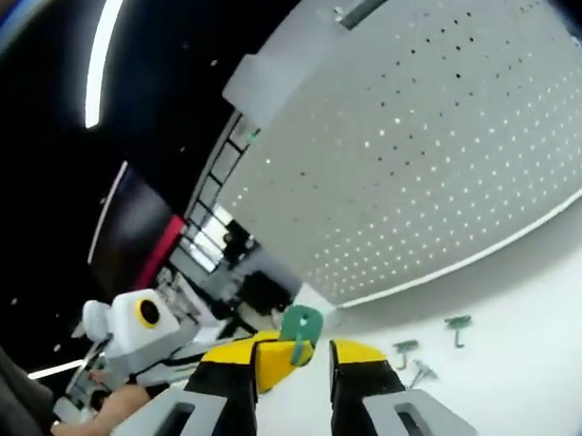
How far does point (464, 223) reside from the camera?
25.5cm

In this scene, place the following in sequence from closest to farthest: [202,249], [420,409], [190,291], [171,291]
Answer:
[420,409] < [190,291] < [171,291] < [202,249]

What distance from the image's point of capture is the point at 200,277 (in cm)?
522.3

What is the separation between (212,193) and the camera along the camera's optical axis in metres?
4.891

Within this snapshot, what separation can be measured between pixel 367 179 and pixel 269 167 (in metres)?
0.151

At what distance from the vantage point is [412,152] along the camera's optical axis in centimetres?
24.2

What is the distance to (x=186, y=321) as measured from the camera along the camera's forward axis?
3.832 m

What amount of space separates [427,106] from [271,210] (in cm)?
29.8

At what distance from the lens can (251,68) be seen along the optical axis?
7.984 feet

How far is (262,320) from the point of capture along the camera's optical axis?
290.5cm

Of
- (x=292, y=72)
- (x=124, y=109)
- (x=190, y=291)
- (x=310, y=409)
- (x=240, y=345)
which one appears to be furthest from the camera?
(x=292, y=72)

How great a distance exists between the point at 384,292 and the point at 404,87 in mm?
364

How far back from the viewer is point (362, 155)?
0.902 feet

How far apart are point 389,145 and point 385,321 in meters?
0.299

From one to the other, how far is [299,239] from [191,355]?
0.954 ft

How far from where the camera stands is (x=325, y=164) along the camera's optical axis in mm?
305

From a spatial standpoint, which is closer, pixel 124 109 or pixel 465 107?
pixel 465 107

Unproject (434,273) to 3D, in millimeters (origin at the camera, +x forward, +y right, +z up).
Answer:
(324, 252, -92)

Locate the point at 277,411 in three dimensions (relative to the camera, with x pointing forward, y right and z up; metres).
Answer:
(0.337, -0.030, -0.402)

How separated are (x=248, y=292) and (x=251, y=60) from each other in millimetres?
3015

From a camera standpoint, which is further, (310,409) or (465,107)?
(310,409)

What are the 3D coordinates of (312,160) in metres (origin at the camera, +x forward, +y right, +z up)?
(0.309, 0.030, 0.082)

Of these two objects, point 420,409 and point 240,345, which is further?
point 240,345
